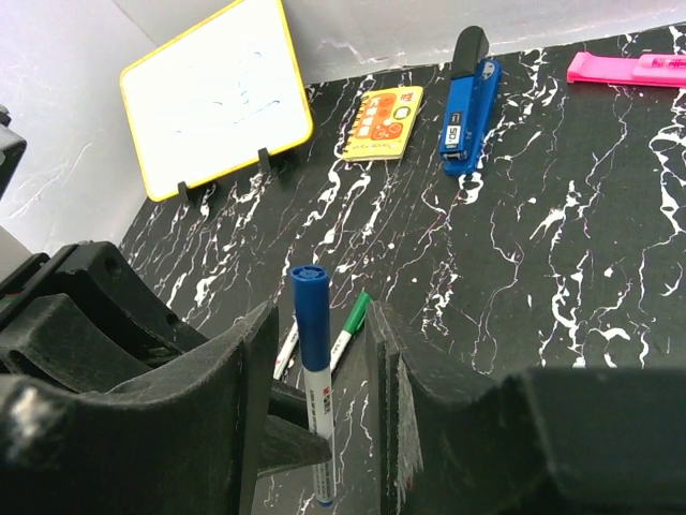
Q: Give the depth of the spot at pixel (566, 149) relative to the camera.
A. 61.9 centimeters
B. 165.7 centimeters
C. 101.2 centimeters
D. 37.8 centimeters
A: D
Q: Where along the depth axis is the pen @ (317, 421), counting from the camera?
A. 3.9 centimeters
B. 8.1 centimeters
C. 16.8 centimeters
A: C
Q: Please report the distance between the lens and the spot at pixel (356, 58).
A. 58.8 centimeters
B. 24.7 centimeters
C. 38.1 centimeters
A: A
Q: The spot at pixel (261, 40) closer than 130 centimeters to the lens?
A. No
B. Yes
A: B
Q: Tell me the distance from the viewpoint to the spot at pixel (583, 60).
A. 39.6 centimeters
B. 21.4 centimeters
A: A
